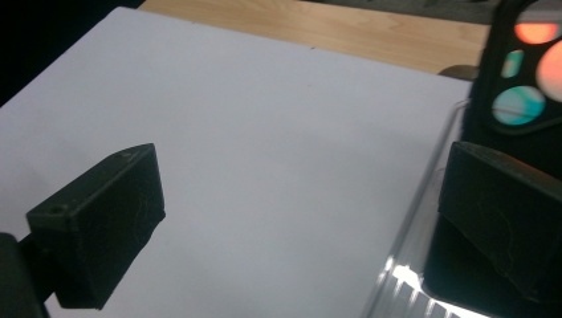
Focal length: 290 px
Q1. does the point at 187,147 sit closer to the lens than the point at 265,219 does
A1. No

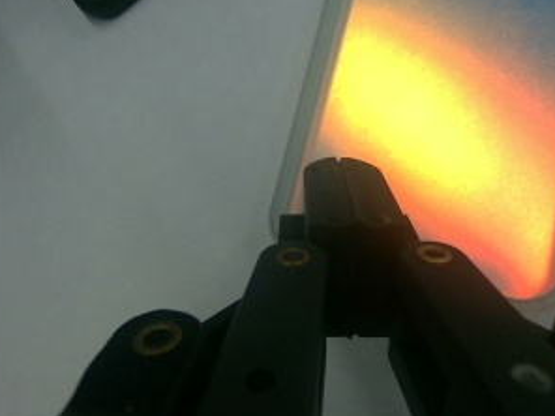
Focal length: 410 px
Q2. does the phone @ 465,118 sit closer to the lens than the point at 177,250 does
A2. Yes

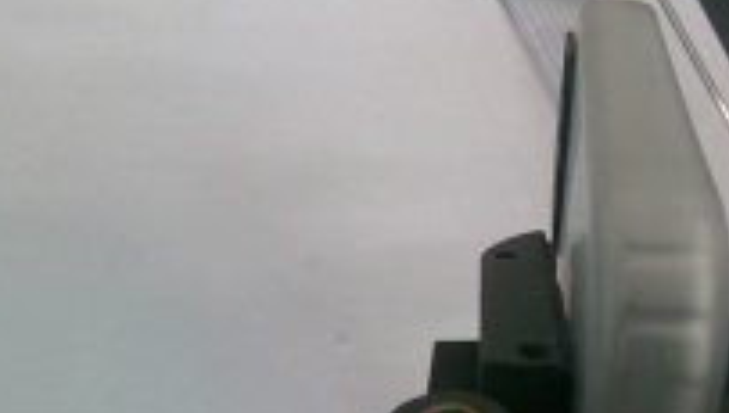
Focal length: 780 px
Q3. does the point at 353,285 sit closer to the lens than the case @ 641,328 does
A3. No

